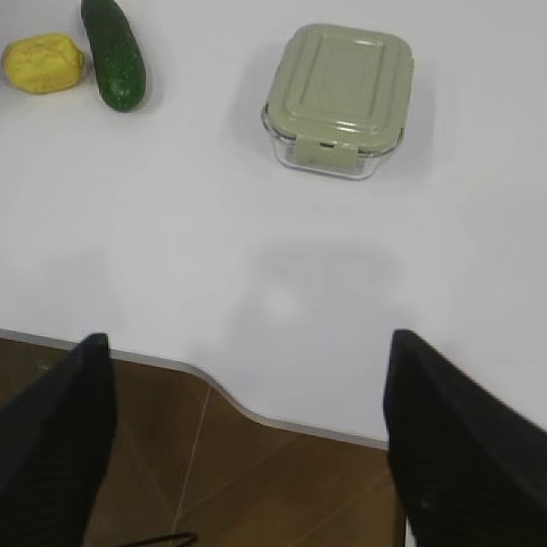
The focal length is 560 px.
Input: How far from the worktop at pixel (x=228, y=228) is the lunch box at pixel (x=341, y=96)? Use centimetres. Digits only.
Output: 13.1
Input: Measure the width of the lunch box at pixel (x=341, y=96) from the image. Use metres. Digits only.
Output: 0.106
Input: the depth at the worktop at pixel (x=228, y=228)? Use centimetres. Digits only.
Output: 42.3
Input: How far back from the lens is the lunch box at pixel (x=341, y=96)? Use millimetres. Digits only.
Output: 422
